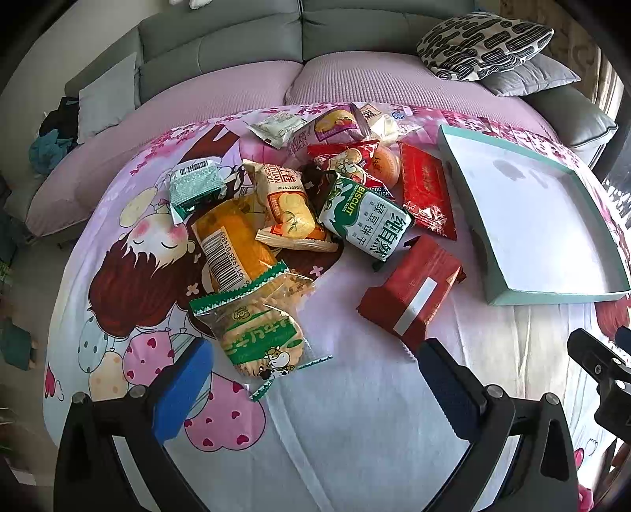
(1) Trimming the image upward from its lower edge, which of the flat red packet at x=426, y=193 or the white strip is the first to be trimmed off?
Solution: the white strip
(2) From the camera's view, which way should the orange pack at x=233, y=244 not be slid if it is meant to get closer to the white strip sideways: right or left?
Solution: left
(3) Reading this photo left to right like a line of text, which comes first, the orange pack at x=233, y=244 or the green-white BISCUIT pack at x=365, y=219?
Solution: the orange pack
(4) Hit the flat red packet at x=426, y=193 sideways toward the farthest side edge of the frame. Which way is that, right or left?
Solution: left
